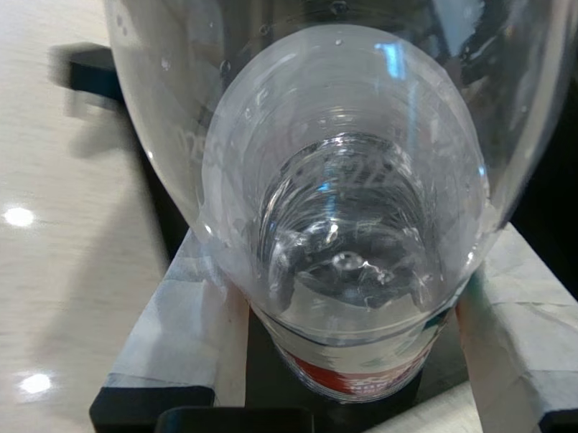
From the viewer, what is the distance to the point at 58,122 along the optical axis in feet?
1.048

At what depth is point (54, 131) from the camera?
0.316m

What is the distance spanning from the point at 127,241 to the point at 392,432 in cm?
17.1

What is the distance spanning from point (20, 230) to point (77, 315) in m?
0.073

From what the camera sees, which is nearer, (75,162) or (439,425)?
(439,425)

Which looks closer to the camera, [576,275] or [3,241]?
[576,275]

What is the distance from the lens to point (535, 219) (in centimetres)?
22.2

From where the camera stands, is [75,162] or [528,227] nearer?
[528,227]

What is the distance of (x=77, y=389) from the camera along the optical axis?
23.4cm

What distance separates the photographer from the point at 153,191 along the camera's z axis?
28.2 centimetres

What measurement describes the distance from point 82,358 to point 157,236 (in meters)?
0.073

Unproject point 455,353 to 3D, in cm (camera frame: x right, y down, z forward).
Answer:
(7.5, 6.2, 20.8)

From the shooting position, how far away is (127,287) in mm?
255

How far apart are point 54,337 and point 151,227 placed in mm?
75

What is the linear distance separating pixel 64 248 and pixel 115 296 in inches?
1.91

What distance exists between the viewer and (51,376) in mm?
239

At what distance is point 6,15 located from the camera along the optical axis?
351 mm

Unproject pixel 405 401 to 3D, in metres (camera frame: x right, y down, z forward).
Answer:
(0.051, 0.080, 0.203)

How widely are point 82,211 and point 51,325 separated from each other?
6.9 cm

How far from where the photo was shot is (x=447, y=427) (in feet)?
0.654

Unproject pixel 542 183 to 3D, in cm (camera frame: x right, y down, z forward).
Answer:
(11.6, -1.5, 21.0)
